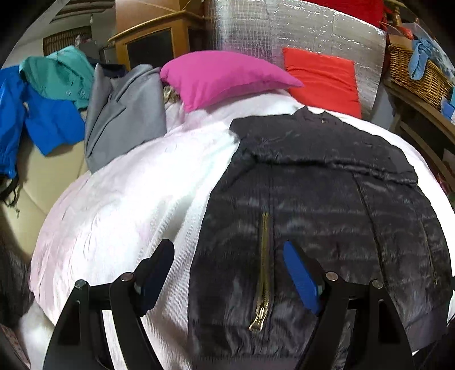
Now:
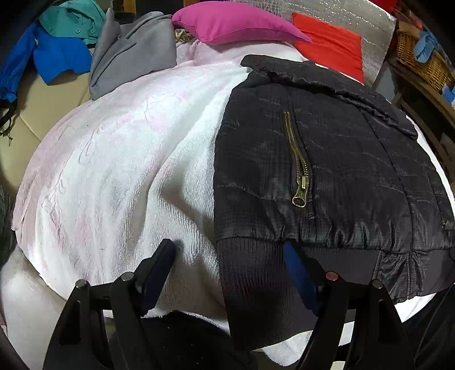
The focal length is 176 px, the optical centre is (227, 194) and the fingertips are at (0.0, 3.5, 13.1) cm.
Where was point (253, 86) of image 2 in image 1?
[234, 180]
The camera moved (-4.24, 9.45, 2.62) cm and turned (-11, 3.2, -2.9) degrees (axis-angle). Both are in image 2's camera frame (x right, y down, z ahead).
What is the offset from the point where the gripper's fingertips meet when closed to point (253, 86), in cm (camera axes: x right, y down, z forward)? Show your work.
In image 1: (234, 180)
Lens distortion: too large to triangulate
Depth by eye ≈ 23.3 cm
Right of the camera ≈ 4.0 cm
Down from the camera ≈ -16.8 cm
From the fingertips = (right, down, depth) − fingertips = (4.0, -16.8, 23.3) − (0.0, 3.5, 13.1) = (4.0, -20.3, 10.2) cm
Is that point where the fingertips would close? no
